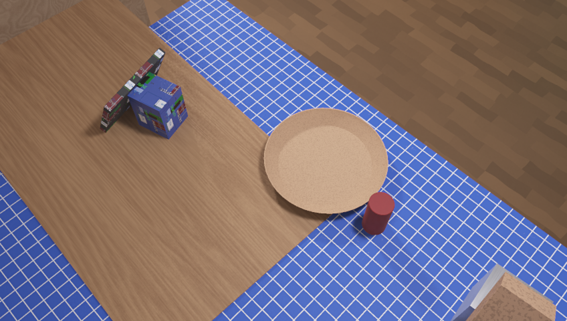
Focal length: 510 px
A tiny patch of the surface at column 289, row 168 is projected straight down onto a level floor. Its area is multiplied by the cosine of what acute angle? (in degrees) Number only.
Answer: 0
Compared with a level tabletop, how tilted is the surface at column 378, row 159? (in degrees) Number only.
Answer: 39
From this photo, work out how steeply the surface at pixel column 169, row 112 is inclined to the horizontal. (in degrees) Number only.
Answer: 90
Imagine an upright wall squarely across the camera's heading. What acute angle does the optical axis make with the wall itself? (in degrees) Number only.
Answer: 31
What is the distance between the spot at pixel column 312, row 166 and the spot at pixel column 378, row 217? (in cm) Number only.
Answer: 15.6
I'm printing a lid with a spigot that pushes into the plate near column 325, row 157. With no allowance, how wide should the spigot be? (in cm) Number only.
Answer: 19.7
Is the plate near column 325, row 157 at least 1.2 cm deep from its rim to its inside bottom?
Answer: Yep.
